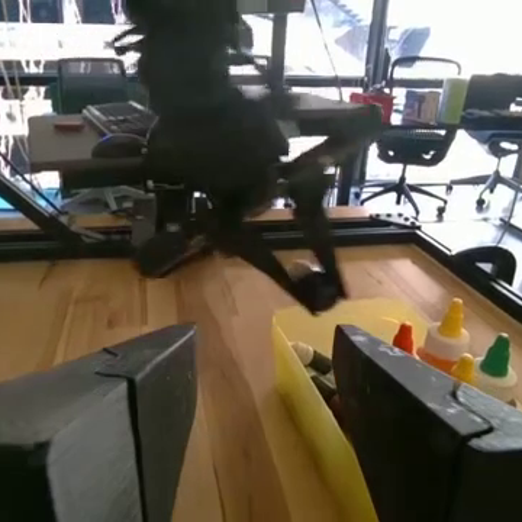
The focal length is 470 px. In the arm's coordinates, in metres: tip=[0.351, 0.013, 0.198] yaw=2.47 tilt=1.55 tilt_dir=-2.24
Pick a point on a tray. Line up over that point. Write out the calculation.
Tray: at (313, 413)
Spot straight below the gripper: below the picture
Error right in the picture ≈ 0.047 m
Error up in the picture ≈ 0.165 m
Picture right, in the arm's axes = (cos(yaw), sin(yaw)) = (cos(2.47), sin(2.47)) = (-0.783, 0.622)
Picture up, in the arm's axes = (-sin(yaw), cos(yaw)) = (-0.622, -0.783)
Move = error right × picture right + error up × picture up = 0.047 × (-0.783, 0.622) + 0.165 × (-0.622, -0.783) = (-0.139, -0.100) m
New position = tip + move = (0.351, 0.013) + (-0.139, -0.100) = (0.212, -0.087) m
Length of the move = √((-0.139)² + (-0.100)²) = 0.171 m
Already lined up (within 0.02 m)? 0.171 ≥ 0.02, so no
